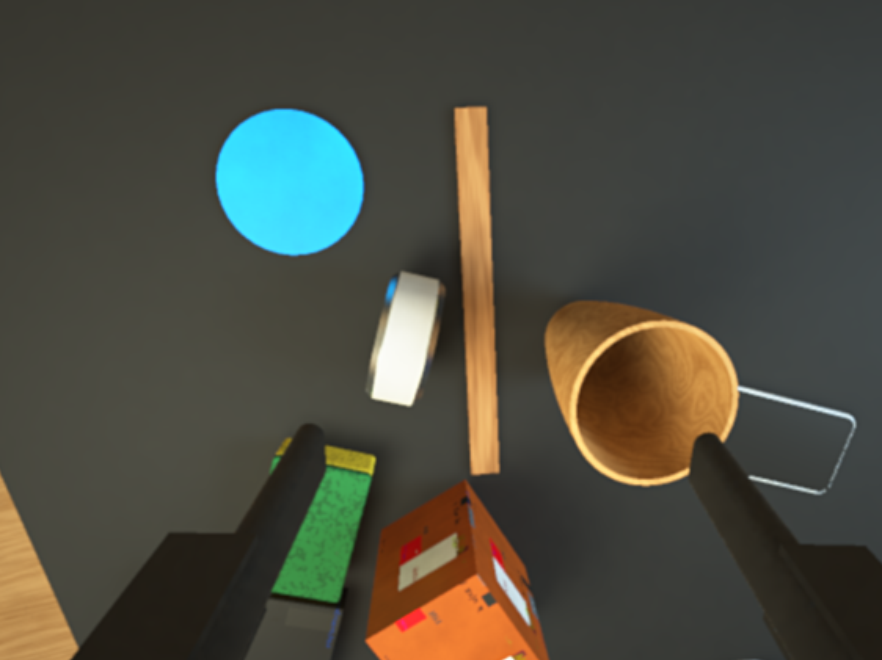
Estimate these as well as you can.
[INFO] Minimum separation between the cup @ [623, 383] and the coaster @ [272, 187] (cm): 15.7
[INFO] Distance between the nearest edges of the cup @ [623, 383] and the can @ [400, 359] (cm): 7.2
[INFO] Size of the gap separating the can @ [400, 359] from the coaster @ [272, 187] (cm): 4.8
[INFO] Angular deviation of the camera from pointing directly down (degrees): 14
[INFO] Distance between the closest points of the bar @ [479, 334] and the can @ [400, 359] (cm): 2.0
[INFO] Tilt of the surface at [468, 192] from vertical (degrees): 89
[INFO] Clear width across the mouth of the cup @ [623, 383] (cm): 8.4
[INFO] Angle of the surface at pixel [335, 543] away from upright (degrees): 90
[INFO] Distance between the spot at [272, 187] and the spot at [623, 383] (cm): 27.8
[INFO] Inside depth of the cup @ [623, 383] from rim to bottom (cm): 14.0
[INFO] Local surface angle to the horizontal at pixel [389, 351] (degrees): 2
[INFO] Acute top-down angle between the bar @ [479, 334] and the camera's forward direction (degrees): 2
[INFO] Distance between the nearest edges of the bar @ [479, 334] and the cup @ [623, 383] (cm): 3.8
